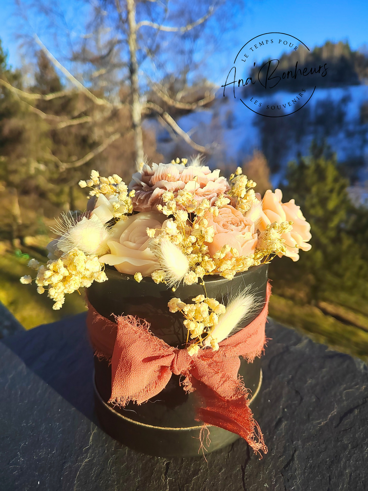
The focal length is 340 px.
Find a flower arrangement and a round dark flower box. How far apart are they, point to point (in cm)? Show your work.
Flower arrangement: pixel (174, 239), depth ~ 23.1 cm
Round dark flower box: pixel (173, 401), depth ~ 27.6 cm
Offset in the image plane ~ 13.1 cm
Depth offset = 27.6 - 23.1 = 4.5 cm
Distance = sqrt(offset in the image plane**2 + depth offset**2) = sqrt(13.1**2 + 4.5**2) = 13.9 cm
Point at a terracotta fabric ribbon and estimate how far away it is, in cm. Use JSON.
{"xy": [199, 370], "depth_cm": 25.3}
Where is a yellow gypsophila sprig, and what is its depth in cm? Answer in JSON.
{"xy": [66, 275], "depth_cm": 23.5}
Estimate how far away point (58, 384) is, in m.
0.389
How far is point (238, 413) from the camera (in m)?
0.256
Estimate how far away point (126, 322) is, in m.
0.249
